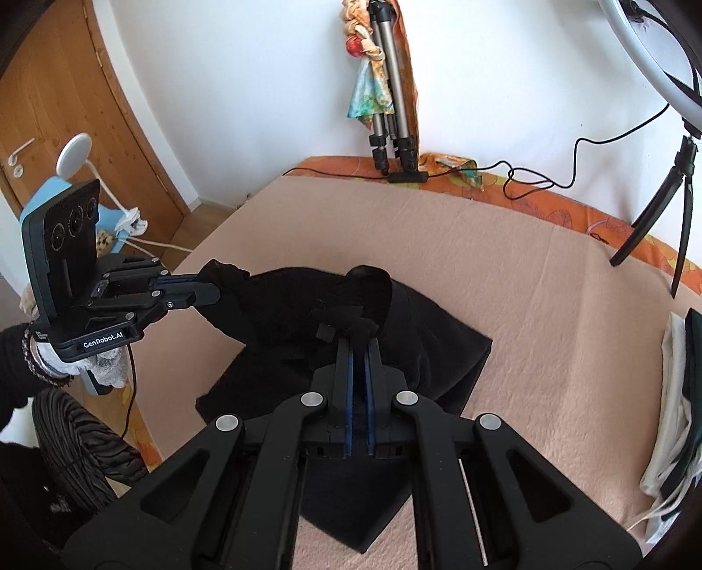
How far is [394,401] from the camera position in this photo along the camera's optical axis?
77 mm

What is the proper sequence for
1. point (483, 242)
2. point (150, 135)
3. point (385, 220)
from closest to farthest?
point (483, 242)
point (385, 220)
point (150, 135)

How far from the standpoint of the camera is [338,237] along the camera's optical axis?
36.5 centimetres

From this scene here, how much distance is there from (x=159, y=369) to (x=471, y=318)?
400mm

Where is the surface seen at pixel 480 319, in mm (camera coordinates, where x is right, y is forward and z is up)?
(121, 234, -42)

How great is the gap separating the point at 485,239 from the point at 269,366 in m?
0.28

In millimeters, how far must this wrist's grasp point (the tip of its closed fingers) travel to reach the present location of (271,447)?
77

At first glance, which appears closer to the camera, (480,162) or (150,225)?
(480,162)

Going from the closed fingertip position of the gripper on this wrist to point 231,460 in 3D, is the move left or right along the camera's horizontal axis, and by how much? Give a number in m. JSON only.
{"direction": "left", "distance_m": 0.032}

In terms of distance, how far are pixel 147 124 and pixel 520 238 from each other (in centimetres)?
178.5

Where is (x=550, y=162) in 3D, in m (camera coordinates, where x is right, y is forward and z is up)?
(0.300, 0.301, 0.171)

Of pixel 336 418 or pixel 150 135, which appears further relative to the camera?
pixel 150 135

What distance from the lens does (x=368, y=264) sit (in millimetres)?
321

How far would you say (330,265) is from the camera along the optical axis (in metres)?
0.34

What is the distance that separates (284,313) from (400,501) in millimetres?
168

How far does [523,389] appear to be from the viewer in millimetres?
180

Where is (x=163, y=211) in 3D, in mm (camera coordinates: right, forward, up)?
(-1140, 1307, 388)

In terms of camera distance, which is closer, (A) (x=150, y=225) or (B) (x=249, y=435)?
(B) (x=249, y=435)

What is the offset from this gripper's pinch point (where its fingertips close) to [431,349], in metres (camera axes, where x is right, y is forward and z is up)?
(0.063, 0.081, -0.024)

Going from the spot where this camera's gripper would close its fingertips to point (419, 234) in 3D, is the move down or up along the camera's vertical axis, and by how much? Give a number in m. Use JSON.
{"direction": "up", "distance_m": 0.088}

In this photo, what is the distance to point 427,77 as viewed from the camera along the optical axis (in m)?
0.32

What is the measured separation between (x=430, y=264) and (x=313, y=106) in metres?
0.44

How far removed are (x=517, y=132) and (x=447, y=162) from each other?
128 millimetres

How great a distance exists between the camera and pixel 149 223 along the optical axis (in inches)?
47.63

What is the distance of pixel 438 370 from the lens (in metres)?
0.20

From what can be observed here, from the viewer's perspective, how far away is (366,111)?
361 millimetres

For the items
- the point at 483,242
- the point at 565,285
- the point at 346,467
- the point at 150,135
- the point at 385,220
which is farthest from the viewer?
the point at 150,135
